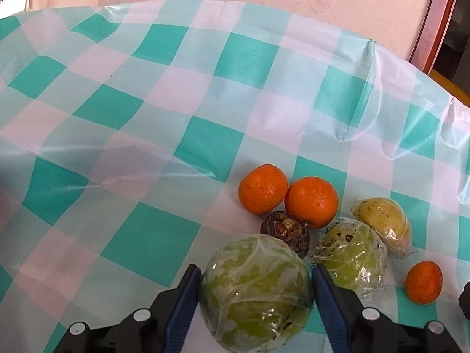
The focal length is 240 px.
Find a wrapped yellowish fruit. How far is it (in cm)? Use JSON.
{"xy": [384, 223], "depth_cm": 16.3}
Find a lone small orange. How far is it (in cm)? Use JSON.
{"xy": [423, 281], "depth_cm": 14.8}
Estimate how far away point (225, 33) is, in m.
0.21
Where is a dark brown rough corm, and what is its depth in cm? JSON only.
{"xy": [286, 232], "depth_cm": 16.3}
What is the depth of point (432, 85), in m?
0.20
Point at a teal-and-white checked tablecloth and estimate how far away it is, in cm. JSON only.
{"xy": [106, 132], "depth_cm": 16.8}
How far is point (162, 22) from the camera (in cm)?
20.5
